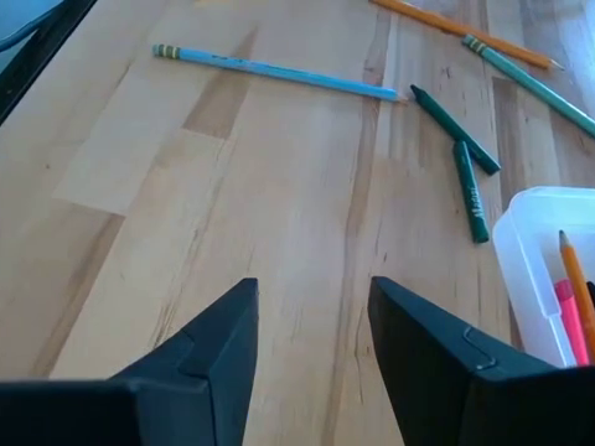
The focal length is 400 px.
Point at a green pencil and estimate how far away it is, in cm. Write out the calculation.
Location: (487, 165)
Opposite edges: (410, 86), (495, 171)
Apparent span = sqrt((495 - 410)**2 + (171 - 86)**2) = 120 px
Actual span ~ 8.7 cm
Depth = focal length * actual span / apparent span = 400 * 8.7 / 120 = 29.0 cm
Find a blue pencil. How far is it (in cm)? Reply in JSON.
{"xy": [167, 51], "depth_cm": 28.2}
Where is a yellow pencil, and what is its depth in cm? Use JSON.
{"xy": [433, 19], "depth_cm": 34.4}
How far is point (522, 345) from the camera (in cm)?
21.3
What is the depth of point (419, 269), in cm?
22.8
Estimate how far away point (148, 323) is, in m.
0.195
